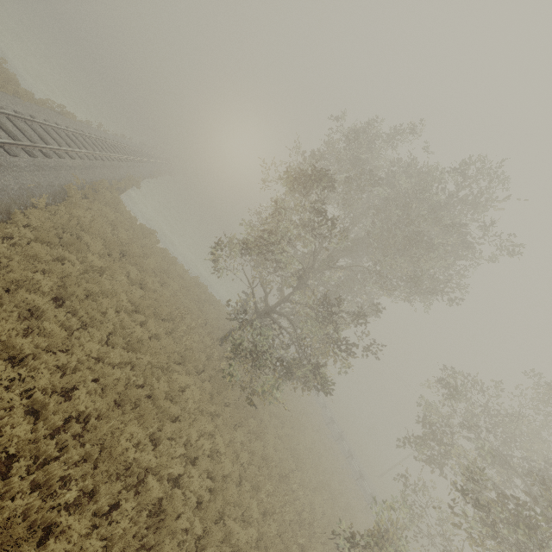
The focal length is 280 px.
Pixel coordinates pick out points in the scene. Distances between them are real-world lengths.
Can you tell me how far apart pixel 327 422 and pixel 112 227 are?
29047 mm

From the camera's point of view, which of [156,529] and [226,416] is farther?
[226,416]

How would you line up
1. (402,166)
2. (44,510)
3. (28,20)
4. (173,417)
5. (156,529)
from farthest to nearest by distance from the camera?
1. (28,20)
2. (402,166)
3. (173,417)
4. (156,529)
5. (44,510)

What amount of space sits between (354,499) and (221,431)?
1723cm

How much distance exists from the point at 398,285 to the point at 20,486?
48.8 feet

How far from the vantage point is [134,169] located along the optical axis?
28.9 m

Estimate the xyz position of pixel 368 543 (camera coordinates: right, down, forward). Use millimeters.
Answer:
(2981, 8612, 8875)

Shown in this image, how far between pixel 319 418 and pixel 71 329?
25.2 meters

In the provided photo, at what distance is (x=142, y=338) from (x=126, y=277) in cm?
357

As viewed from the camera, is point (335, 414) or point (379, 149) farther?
point (335, 414)

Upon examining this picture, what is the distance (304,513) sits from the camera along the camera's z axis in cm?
1216

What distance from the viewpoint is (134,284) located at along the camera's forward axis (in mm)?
13281

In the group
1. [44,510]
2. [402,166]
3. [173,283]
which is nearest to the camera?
[44,510]

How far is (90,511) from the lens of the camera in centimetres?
549

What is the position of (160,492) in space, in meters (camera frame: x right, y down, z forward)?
(-2.98, 5.62, 7.14)

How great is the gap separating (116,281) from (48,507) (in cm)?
888

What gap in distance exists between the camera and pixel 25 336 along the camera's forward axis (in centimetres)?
643

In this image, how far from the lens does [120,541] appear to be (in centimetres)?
561

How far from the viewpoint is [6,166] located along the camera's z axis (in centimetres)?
976

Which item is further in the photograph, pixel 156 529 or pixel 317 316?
pixel 317 316

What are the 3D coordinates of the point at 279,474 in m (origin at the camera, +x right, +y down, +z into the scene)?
(0.15, 9.56, 13.27)
